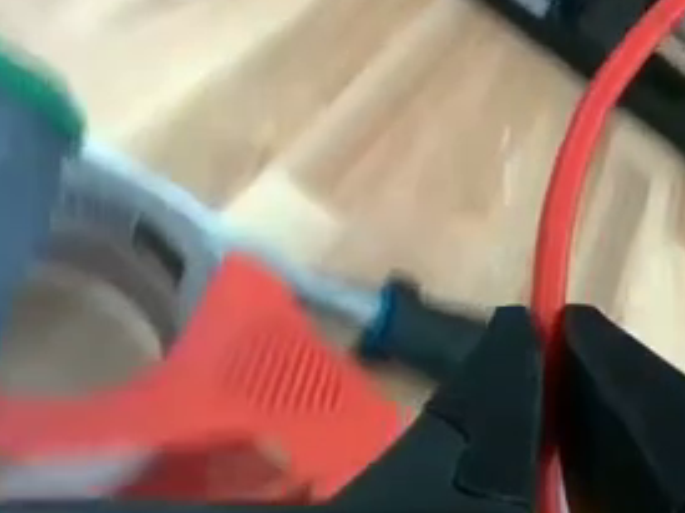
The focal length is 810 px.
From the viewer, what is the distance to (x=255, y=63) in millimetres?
356

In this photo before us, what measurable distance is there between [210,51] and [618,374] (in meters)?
0.30

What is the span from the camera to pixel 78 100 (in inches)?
11.87

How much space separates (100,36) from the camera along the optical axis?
32.5 cm

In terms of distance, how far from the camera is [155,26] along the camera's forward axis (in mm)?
342

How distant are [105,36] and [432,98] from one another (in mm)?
155

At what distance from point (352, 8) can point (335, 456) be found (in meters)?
0.28

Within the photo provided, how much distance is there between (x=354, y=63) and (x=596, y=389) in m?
0.33

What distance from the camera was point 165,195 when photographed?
229 mm

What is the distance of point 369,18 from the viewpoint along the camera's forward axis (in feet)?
1.37

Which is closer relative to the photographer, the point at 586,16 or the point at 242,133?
the point at 242,133

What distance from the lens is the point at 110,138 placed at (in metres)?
0.30

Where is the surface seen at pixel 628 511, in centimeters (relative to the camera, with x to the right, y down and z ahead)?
(2.4, 2.2, 6.7)

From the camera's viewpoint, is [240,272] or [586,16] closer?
[240,272]

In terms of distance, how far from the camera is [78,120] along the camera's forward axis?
0.591 feet

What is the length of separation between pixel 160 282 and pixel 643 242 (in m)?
0.27

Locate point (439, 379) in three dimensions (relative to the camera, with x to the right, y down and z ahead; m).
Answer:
(0.034, 0.042, 0.279)

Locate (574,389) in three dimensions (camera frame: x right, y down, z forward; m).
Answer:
(0.024, 0.014, 0.083)

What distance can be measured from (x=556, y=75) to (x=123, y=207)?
321 mm

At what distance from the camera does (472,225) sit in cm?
35.4

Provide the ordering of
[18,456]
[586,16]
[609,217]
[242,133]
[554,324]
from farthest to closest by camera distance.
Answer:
1. [586,16]
2. [609,217]
3. [242,133]
4. [18,456]
5. [554,324]

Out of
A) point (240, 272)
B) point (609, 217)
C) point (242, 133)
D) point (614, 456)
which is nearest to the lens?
point (614, 456)

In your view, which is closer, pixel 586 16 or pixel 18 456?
pixel 18 456
